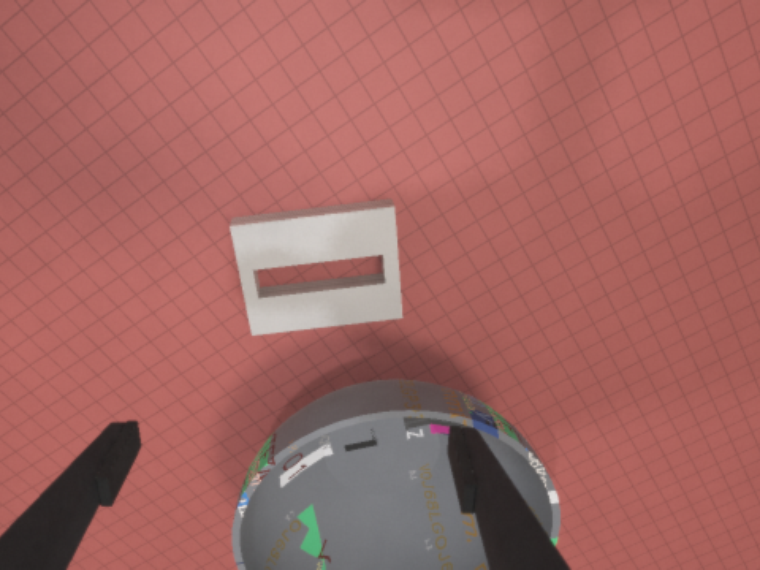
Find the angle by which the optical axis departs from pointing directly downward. 27°.
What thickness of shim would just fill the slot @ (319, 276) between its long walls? 1.3 cm.
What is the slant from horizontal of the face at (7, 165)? 0°.
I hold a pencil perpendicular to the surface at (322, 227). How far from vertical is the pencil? 0°.
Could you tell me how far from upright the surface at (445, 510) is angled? 50°.
